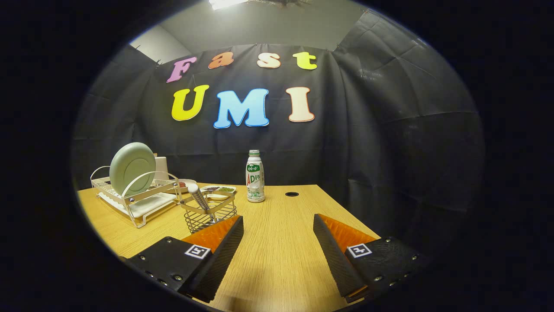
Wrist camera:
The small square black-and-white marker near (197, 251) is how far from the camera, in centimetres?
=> 6.3 cm
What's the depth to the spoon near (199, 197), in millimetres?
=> 187 mm
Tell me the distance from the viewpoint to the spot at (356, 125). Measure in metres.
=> 0.747 m
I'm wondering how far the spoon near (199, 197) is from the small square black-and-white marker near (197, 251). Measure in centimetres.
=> 14.2 cm
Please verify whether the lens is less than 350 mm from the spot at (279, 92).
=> No
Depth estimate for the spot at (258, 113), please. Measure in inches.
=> 33.0 in
